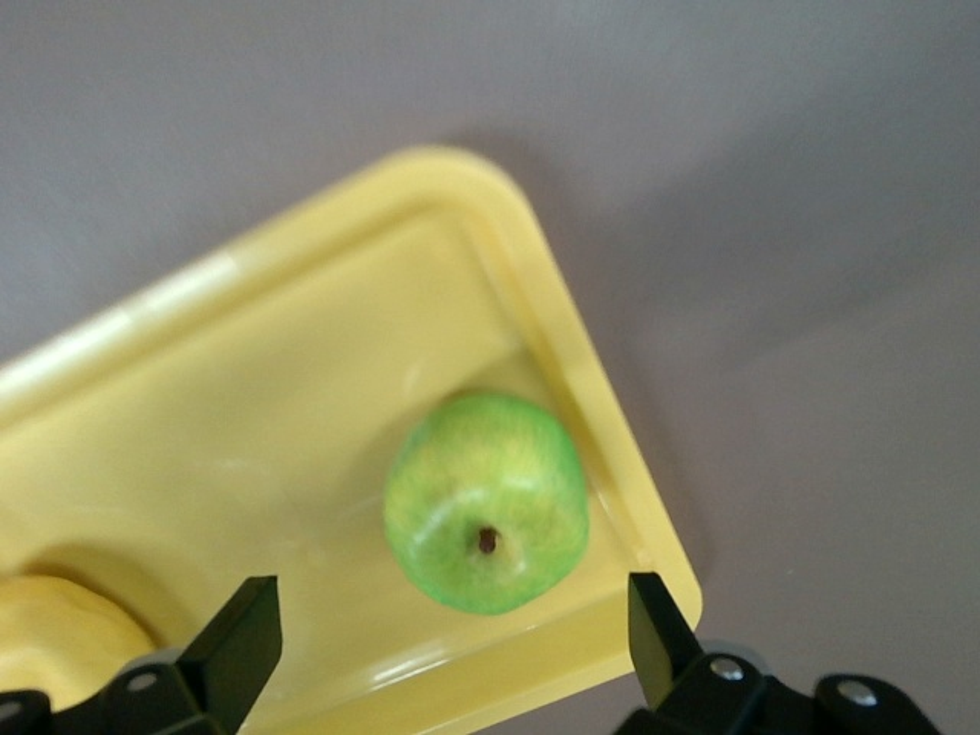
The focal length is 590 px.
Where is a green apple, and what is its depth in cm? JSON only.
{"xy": [484, 490], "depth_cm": 21.5}
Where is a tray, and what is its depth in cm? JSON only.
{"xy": [202, 440], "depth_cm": 26.5}
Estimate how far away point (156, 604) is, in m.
0.304
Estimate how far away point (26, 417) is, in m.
0.248
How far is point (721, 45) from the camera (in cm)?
21.3
